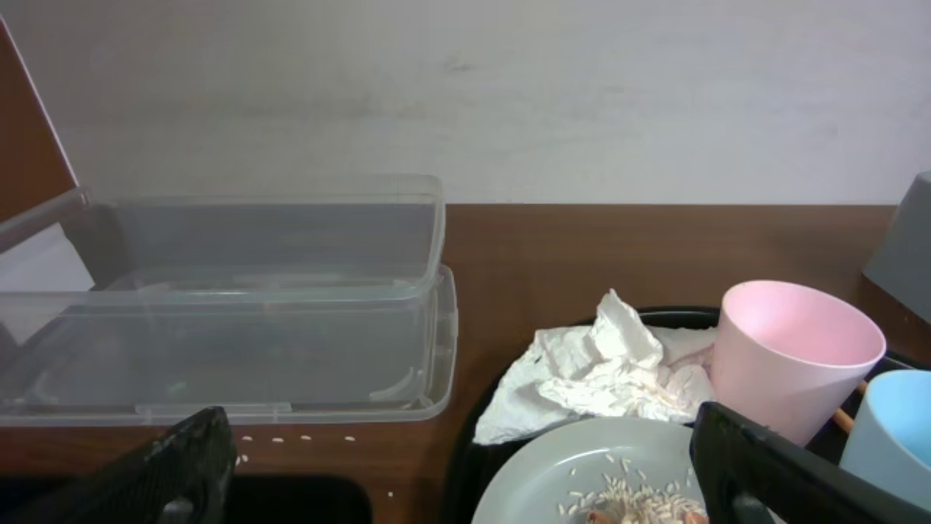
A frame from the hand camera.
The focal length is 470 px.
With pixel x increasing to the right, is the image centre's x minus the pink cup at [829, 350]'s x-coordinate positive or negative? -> negative
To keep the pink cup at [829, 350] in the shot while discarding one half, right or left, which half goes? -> left
